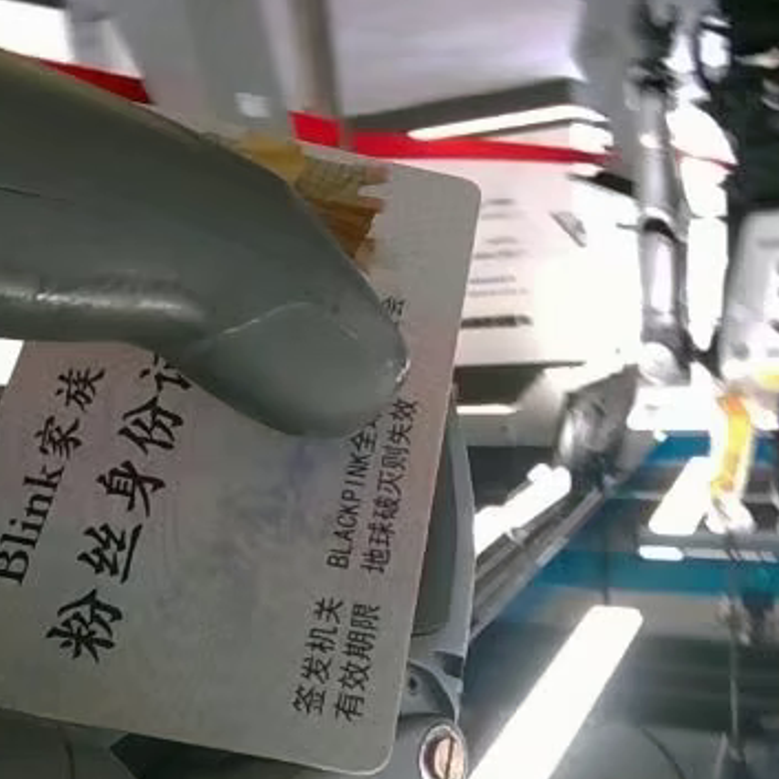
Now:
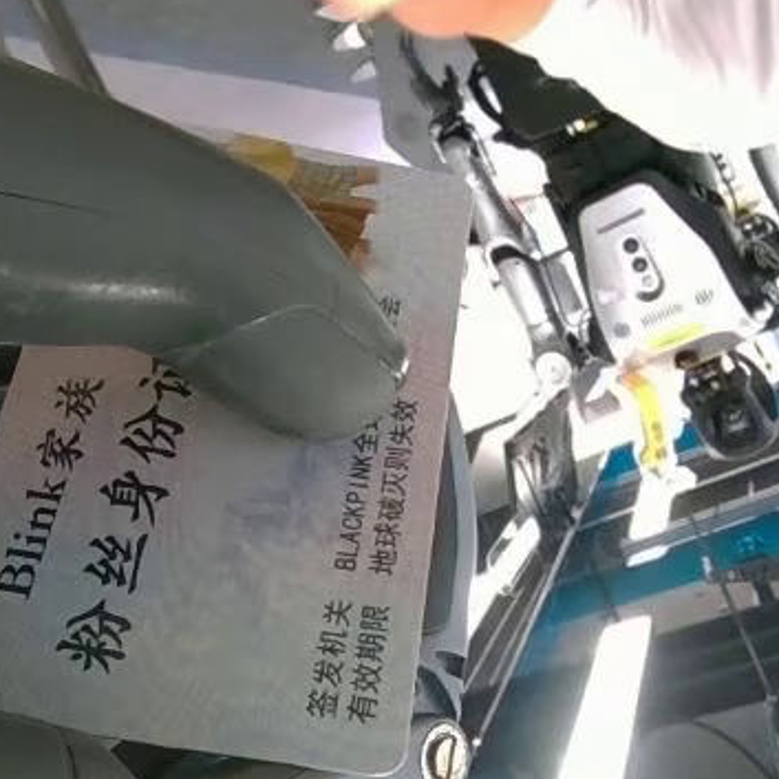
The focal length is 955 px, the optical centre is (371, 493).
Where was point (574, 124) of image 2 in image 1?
out of view
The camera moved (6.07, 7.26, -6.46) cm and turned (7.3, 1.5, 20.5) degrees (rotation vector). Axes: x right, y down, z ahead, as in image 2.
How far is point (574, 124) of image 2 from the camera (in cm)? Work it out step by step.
In image 1: out of view, so can't triangulate
Estimated depth ≈ 198.3 cm
